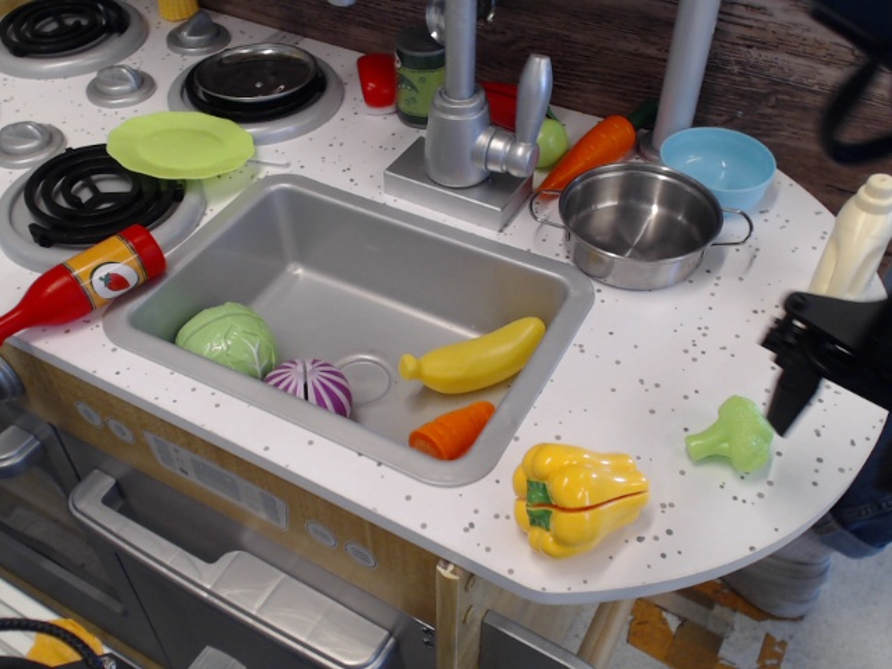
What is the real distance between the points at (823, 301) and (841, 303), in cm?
0.8
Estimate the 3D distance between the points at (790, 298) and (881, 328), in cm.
3.6
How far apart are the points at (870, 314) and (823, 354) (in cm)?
2.4
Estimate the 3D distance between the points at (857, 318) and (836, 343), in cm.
1.6
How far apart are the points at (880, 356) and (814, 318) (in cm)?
2.8
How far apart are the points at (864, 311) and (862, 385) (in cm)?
3.1
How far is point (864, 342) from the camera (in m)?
0.332
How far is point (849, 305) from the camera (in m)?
0.342
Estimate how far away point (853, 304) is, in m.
0.342
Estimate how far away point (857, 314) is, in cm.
34.0
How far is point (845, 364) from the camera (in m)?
0.347
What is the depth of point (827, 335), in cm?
33.3
